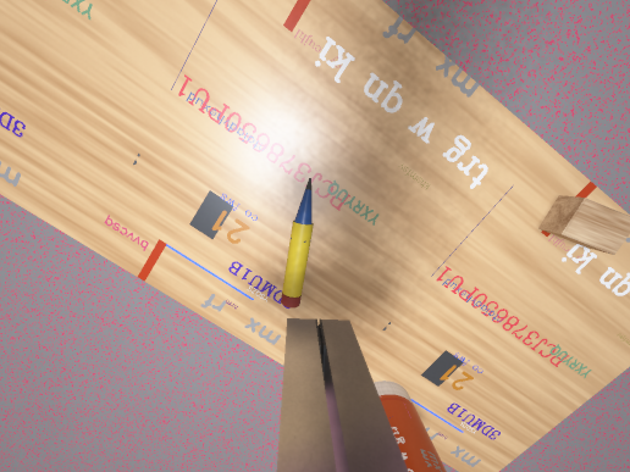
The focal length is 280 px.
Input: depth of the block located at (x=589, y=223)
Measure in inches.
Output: 7.7 inches.
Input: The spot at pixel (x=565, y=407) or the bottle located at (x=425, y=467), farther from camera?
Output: The spot at pixel (x=565, y=407).
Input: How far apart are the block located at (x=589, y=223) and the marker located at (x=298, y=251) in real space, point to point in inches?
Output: 7.2 inches.
